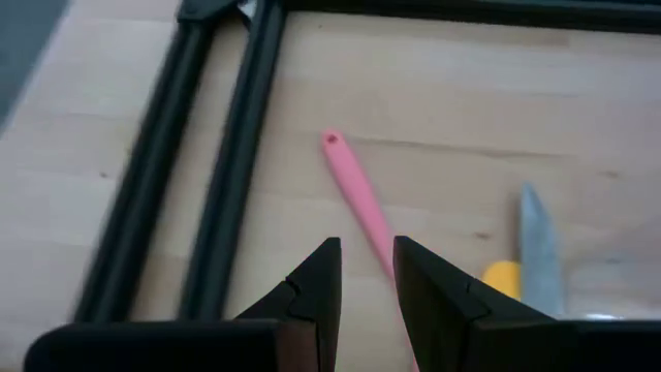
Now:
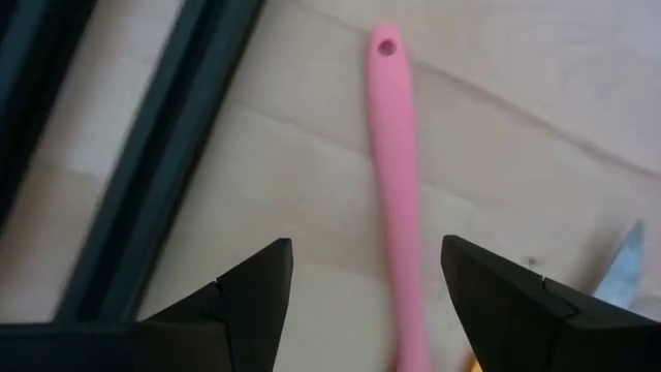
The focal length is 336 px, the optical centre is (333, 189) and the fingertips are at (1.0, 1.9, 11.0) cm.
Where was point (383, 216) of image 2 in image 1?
[367, 233]
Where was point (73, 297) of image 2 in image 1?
[184, 307]
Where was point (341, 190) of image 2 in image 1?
[335, 224]
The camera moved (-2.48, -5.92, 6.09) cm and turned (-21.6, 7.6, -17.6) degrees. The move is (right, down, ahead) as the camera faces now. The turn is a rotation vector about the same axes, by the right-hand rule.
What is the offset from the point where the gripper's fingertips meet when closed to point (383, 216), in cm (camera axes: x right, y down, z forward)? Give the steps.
In image 1: (367, 233)
Lens distortion: small
Without the rotation = (367, 233) rotated by (21.6, -7.6, 17.6) degrees = (327, 108)
Parallax in y = 108 - 216 = -108 px
Pixels from centre = 108 - 189 = -81 px
Depth = (focal length * move down - pixels from centre * move ahead) / parallax = (336 * (-5.92) - (-81) * 6.09) / (-108) = (-1989.12 - (-493.29)) / (-108) = -1495.83 / (-108) = 13.9 cm
Right of the camera = (x - centre x) * depth / focal length = (383 - 333) * 13.9 / 336 = 2.1 cm
Down from the camera = (y - centre y) * depth / focal length = (216 - 189) * 13.9 / 336 = 1.1 cm
From the fingertips = (right, down, depth) - fingertips = (2.1, 1.1, 13.9) - (1.0, 1.9, 11.0) = (1.1, -0.8, 2.9) cm
Would the fingertips close on that exact spot? no
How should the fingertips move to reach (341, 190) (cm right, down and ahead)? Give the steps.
In image 1: (335, 224)
Lens distortion: small
Without the rotation = (335, 224) rotated by (21.6, -7.6, 17.6) degrees = (299, 88)
Parallax in y = 88 - 190 = -102 px
Pixels from centre = 88 - 189 = -101 px
Depth = (focal length * move down - pixels from centre * move ahead) / parallax = (336 * (-5.92) - (-101) * 6.09) / (-102) = (-1989.12 - (-615.09)) / (-102) = -1374.03 / (-102) = 13.5 cm
Right of the camera = (x - centre x) * depth / focal length = (341 - 333) * 13.5 / 336 = 0.3 cm
Down from the camera = (y - centre y) * depth / focal length = (190 - 189) * 13.5 / 336 = 0.0 cm
From the fingertips = (right, down, depth) - fingertips = (0.3, 0.0, 13.5) - (1.0, 1.9, 11.0) = (-0.7, -1.9, 2.5) cm
Would the fingertips close on that exact spot? no
